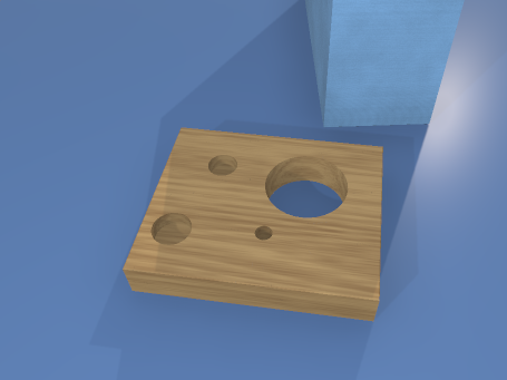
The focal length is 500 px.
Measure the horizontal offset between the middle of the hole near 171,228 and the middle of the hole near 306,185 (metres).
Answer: 0.079
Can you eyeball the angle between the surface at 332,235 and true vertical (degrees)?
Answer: 90
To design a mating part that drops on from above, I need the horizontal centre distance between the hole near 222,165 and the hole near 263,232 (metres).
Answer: 0.056
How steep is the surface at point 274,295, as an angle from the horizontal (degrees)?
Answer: 90
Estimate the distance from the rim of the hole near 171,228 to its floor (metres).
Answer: 0.009
